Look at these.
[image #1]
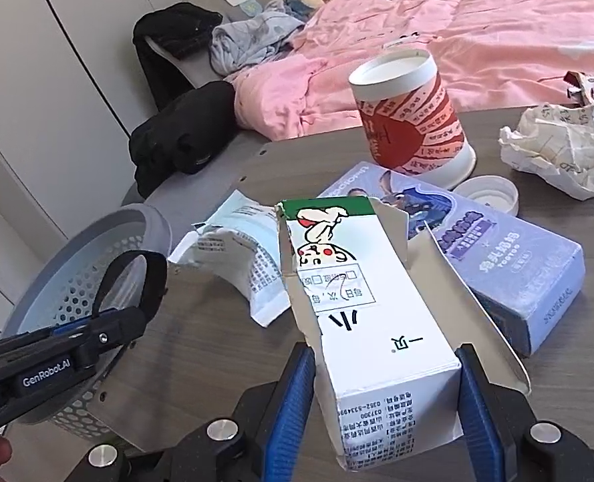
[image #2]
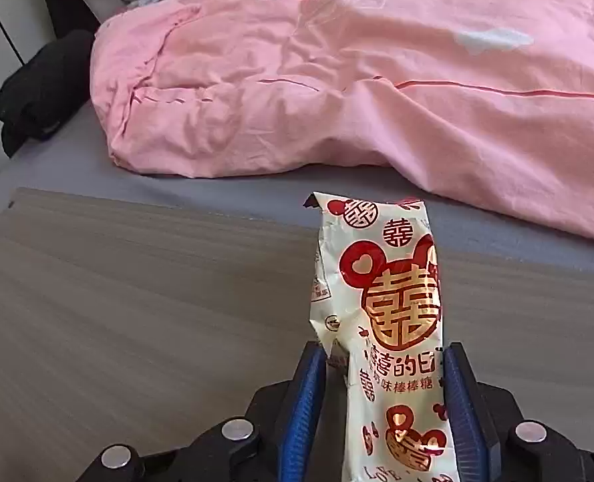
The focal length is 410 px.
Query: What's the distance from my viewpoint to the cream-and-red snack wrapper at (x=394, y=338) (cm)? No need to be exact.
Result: It's about 12 centimetres away.
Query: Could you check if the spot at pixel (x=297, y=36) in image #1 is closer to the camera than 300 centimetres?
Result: yes
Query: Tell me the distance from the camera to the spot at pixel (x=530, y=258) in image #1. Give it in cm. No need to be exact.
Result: Approximately 14 centimetres.
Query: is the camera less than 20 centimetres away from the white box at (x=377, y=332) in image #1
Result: yes
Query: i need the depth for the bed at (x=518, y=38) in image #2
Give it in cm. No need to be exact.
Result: That's 32 centimetres.
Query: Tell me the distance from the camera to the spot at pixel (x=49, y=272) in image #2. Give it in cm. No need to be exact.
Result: 21 centimetres, roughly.
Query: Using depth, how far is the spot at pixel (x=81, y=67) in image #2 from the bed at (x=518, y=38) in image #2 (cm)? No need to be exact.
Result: Estimated: 74 centimetres.
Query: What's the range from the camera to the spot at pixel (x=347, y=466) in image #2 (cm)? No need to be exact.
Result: I'd estimate 9 centimetres.
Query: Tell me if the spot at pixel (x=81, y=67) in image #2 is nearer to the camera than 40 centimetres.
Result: no
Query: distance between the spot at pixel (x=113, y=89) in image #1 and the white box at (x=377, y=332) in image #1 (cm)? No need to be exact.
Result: About 181 centimetres, straight-line.
